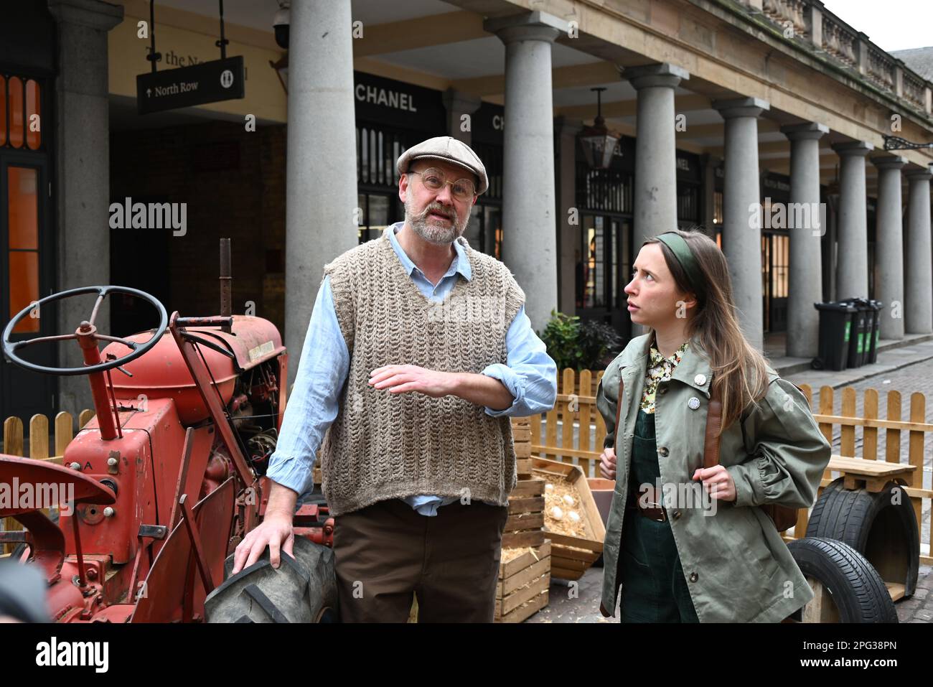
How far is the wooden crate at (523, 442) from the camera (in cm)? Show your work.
Edge pixels: (521, 418), (524, 472)
Actual size ≈ 31.8 cm
Size in the image = √((524 - 521)² + (472 - 418)²) = 54 px
Focal length ≈ 970 px
Depth = focal length × actual size / size in the image = 970 × 31.8 / 54 = 571.2 cm
